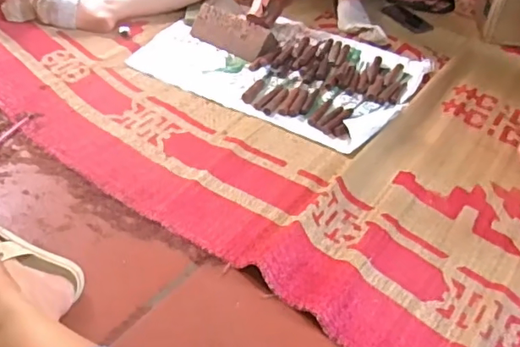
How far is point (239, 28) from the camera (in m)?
1.38
